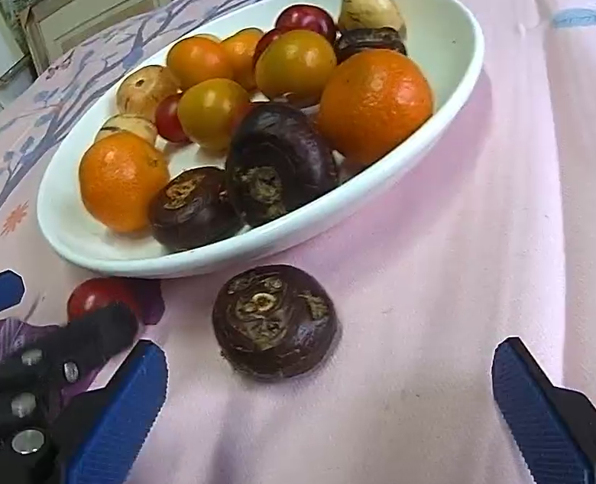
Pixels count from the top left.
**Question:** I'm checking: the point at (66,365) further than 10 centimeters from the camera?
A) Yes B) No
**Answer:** A

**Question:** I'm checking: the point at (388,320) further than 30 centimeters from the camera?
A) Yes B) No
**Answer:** B

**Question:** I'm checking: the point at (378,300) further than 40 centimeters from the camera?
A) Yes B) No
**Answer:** B

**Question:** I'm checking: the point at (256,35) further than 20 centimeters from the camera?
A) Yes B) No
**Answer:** A

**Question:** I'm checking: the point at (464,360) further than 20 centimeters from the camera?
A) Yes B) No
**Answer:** B

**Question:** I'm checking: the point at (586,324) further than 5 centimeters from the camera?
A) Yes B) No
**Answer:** A

